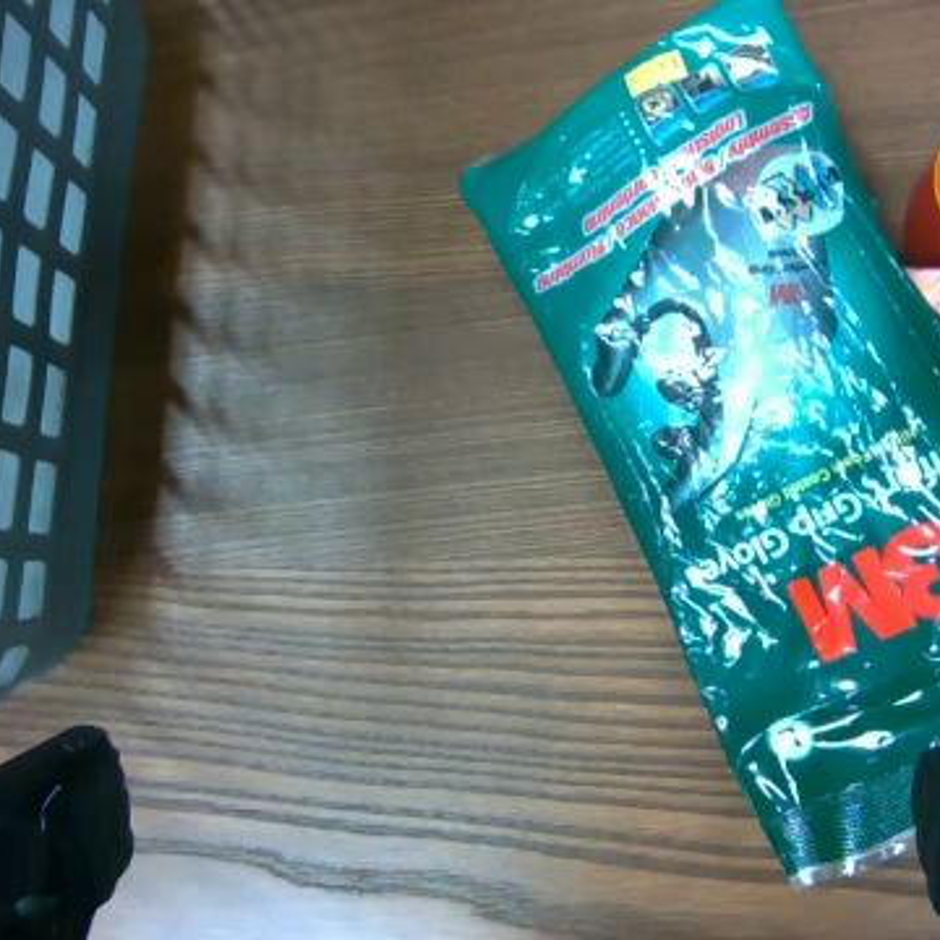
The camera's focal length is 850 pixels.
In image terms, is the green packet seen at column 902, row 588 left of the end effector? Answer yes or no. No
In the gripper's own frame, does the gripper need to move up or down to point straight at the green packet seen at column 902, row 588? Down
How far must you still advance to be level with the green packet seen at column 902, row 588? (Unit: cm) 15.8cm
